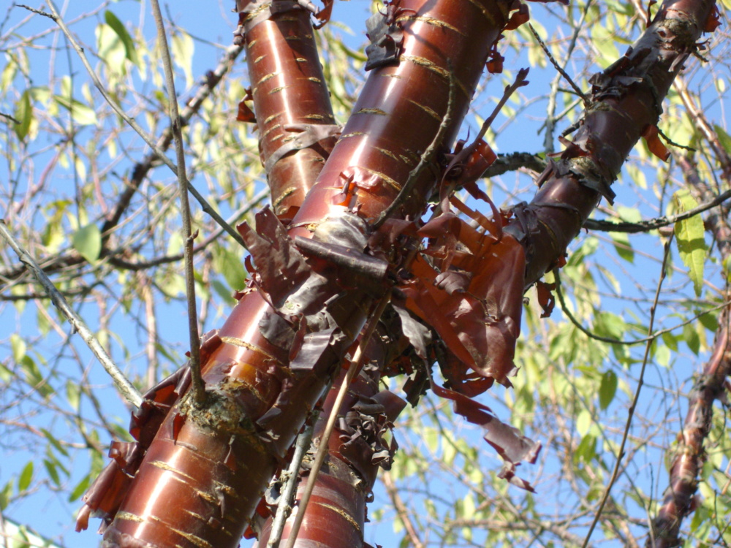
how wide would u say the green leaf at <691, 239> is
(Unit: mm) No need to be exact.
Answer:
23 millimetres
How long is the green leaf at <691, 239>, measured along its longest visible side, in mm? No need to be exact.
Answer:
90 millimetres
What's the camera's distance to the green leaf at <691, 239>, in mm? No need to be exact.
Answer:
897 millimetres
